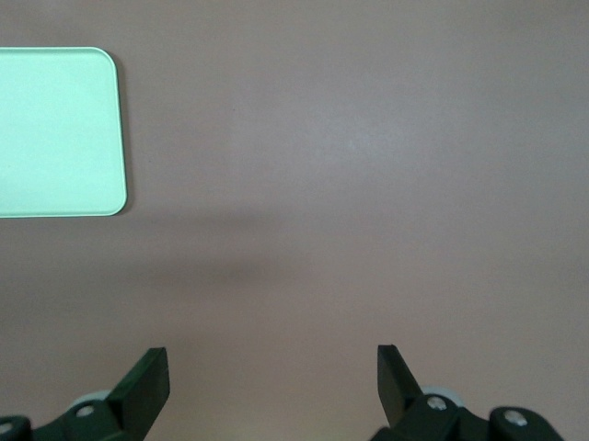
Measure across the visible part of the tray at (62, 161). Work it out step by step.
True size ≈ 26.8 cm
Edges: (63, 48), (63, 215)
Size in the image = 215 - 48 = 167 px
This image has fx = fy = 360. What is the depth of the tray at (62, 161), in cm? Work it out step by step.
Distance = focal length · true size / size in the image = 360 · 26.8 / 167 = 57.8 cm
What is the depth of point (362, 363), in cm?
64.6
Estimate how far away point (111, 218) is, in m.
0.601
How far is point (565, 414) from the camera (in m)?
0.666
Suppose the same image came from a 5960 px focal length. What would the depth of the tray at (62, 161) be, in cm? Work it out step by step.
Distance = focal length · true size / size in the image = 5960 · 26.8 / 167 = 956.5 cm
